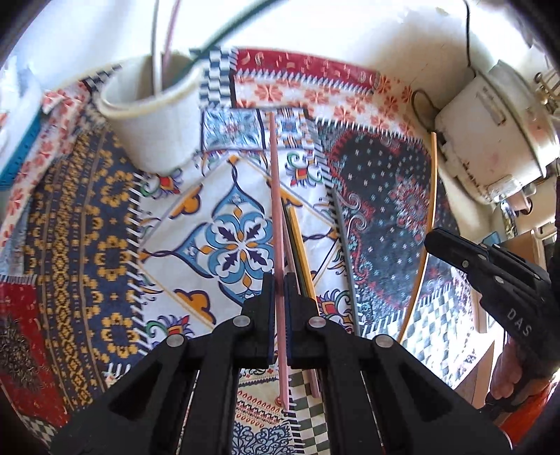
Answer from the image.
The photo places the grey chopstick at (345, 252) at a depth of 0.21m.
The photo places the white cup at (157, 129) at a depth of 0.13m.
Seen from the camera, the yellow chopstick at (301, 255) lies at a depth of 0.19m.
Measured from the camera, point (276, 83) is 0.27m away.
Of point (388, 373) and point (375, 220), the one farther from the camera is point (375, 220).
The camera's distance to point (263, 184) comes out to 0.21m.
